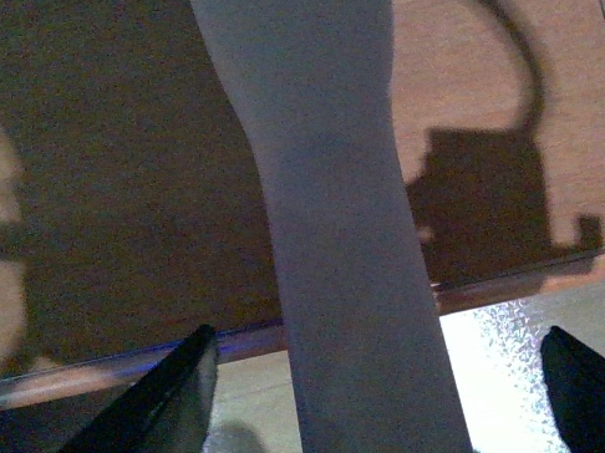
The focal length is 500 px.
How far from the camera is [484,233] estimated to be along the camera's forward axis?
13.3cm

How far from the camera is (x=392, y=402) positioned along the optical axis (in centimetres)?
8.4

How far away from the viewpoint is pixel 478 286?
0.437ft

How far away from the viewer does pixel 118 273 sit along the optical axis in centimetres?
14.8

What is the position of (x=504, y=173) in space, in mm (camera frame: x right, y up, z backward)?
(56, 15, -133)

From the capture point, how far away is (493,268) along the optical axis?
0.13 m

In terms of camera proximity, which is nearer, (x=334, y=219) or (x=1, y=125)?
(x=334, y=219)

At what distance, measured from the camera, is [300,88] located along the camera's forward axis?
0.10 m

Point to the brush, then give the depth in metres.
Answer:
(336, 240), 0.094 metres

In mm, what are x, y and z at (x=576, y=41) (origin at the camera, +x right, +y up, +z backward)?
(75, 50, -130)

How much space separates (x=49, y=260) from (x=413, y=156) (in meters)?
0.11

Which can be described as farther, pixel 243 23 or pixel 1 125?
pixel 1 125

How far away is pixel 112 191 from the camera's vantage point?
0.15 m

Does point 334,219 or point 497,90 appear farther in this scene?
point 497,90

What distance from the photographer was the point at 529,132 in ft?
0.43

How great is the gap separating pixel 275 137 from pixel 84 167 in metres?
0.07

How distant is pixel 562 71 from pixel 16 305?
171 mm
